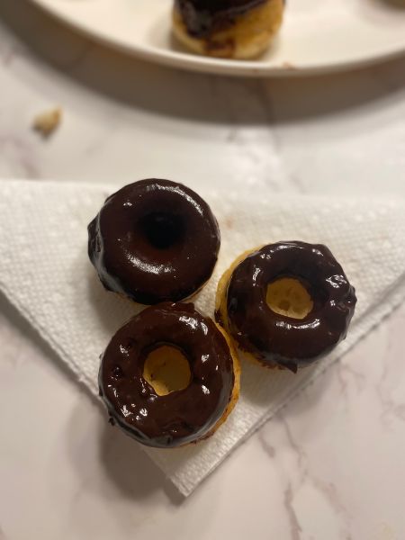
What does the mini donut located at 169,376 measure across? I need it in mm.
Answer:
around 56 mm
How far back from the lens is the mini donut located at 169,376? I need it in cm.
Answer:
around 33.1 cm
